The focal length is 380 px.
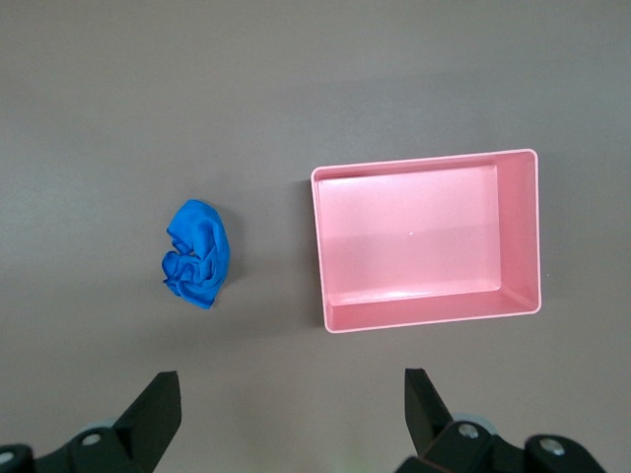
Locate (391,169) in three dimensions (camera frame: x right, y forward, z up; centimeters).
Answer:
(11.8, 60.7, 10.8)

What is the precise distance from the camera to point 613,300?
0.655 metres

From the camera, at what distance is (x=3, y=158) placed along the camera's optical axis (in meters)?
0.616

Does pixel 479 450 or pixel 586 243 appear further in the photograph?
pixel 586 243

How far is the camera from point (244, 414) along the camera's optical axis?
2.213ft

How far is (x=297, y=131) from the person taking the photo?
615mm

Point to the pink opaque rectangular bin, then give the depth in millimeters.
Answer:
(426, 239), 636 millimeters

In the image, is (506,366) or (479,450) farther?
(506,366)

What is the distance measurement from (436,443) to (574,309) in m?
0.694

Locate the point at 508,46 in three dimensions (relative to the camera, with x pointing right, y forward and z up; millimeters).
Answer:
(303, 602, 305)

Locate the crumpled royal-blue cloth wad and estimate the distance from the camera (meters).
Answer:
[198, 254], 0.586 meters

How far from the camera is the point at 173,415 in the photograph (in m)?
0.143

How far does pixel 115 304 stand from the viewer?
2.127 ft

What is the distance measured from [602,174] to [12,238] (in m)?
0.991

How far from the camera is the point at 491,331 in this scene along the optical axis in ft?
2.163

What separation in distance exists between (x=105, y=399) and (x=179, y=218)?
14.16 inches

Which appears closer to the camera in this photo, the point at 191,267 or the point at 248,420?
the point at 191,267

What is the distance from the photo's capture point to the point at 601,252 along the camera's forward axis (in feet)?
2.113

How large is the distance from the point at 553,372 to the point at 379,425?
32.3cm
